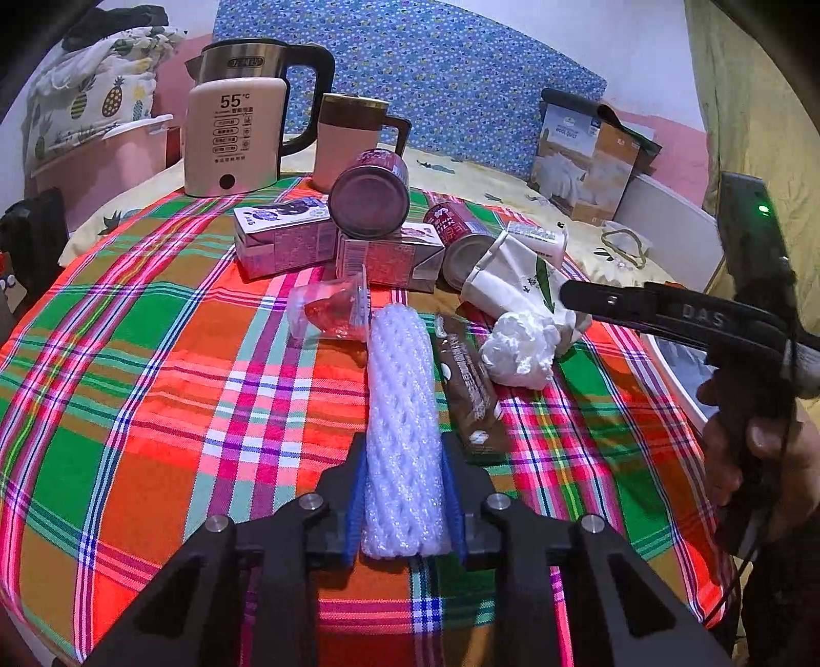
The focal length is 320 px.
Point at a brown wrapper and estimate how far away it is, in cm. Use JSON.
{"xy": [469, 390], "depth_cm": 14.9}
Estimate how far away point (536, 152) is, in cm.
123.5
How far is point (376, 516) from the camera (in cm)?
9.2
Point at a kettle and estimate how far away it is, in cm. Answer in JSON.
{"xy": [236, 138], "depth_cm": 26.8}
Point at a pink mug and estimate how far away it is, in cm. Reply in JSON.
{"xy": [349, 138], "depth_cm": 31.0}
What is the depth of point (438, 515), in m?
0.093
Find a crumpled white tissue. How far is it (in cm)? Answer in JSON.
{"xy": [518, 349], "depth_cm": 15.8}
